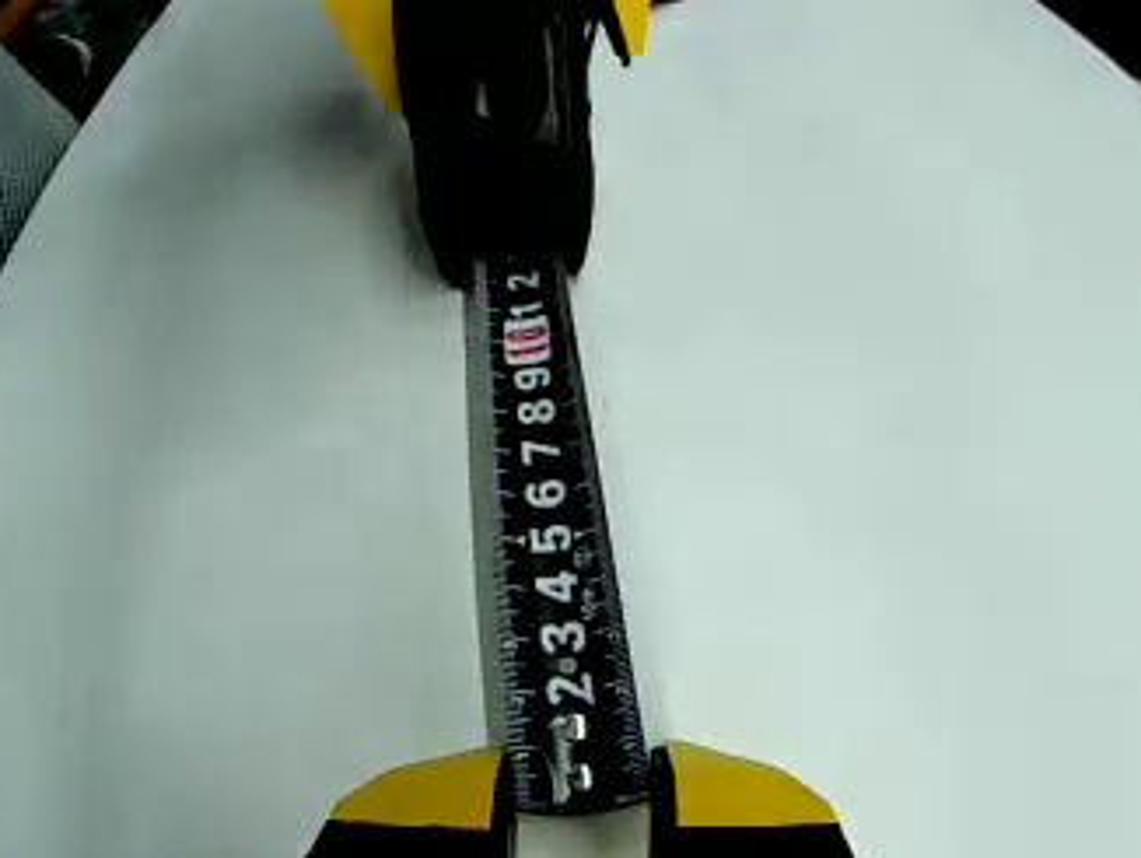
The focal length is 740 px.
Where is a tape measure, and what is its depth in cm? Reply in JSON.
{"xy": [572, 737], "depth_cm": 11.8}
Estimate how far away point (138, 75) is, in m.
0.30
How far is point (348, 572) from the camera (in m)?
0.15
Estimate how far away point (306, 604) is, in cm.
14.7
